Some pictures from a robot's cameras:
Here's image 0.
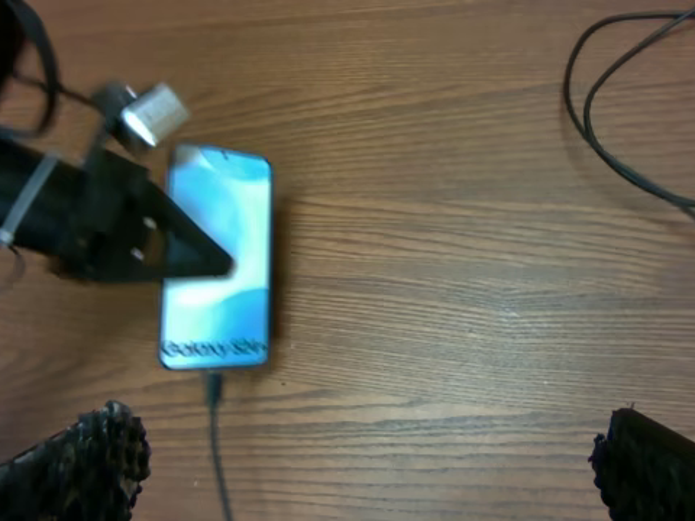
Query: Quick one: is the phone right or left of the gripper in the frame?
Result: Left
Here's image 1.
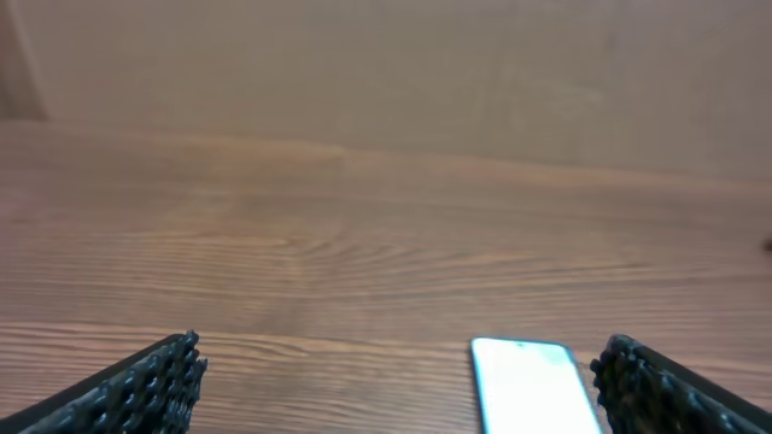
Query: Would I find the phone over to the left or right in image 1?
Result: Right
